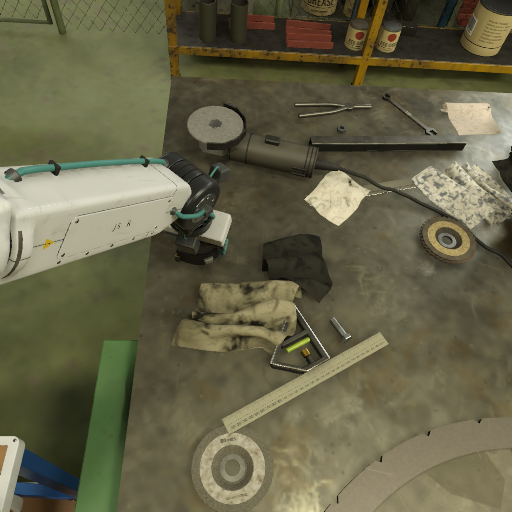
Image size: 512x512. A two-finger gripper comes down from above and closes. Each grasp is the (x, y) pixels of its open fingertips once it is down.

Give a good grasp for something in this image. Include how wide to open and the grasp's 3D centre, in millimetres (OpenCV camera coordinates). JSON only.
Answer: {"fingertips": [[330, 334], [347, 325]], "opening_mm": 35, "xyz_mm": [141, 125, 769]}

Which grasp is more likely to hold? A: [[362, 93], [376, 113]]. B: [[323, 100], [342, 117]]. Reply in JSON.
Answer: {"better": "B", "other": "slips"}

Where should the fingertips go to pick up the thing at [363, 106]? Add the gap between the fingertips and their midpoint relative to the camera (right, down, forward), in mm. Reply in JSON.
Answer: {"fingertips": [[324, 99], [337, 120]], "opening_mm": 77, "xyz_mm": [180, -352, 1089]}

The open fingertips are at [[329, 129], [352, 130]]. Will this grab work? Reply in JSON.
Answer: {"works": true}

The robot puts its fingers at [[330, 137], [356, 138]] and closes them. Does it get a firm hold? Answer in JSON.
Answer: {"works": false, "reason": "misses"}

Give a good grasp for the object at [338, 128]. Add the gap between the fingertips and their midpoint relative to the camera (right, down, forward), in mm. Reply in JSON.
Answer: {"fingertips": [[331, 127], [350, 132]], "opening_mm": 47, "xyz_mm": [197, -292, 1052]}

